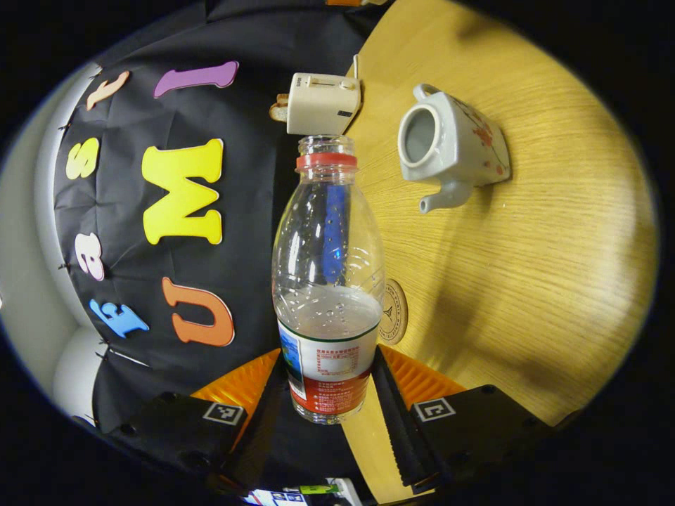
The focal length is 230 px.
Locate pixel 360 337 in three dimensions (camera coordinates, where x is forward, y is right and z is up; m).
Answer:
(0.106, 0.012, -0.049)

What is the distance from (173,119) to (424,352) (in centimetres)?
96.2

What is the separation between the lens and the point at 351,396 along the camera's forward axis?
4.62 inches

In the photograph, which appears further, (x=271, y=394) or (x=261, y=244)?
(x=261, y=244)

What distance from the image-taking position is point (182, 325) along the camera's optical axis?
0.67 metres

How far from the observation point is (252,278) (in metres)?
0.63

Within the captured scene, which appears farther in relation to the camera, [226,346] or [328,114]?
[226,346]

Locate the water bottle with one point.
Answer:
(328,281)

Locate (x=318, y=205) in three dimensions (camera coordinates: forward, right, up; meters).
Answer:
(0.099, -0.009, 0.024)

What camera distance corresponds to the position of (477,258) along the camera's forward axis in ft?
0.42

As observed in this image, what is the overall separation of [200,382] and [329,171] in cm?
110.7

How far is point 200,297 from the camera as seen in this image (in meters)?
0.64

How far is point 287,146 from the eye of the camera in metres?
0.56

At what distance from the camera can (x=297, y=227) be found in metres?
0.10

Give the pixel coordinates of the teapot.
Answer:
(448,146)

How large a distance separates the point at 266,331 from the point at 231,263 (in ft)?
0.94

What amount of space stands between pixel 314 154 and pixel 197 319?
82.7cm

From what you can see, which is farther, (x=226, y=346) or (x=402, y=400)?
(x=226, y=346)

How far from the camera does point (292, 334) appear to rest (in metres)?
0.10

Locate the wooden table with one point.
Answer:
[550, 281]

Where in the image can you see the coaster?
(394, 311)
